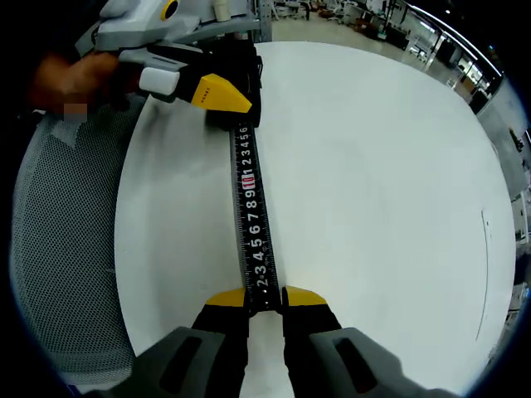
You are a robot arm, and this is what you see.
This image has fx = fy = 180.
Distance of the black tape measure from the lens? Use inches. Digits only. 4.7
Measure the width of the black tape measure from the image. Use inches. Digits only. 0.9
